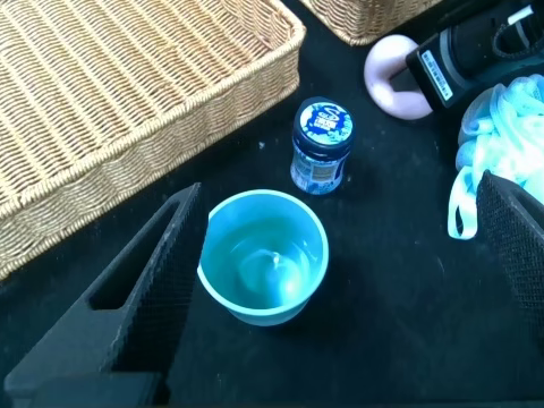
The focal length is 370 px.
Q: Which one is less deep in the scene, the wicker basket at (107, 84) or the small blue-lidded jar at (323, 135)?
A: It looks like the small blue-lidded jar is nearer.
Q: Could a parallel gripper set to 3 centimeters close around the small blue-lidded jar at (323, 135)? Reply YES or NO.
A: NO
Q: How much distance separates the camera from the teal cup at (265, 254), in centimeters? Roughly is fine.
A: Maybe 30 centimeters.
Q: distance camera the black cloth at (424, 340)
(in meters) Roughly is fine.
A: The black cloth at (424, 340) sits about 0.29 meters away.
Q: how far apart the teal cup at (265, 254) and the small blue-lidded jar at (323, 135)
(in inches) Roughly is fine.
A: I get 4 inches.
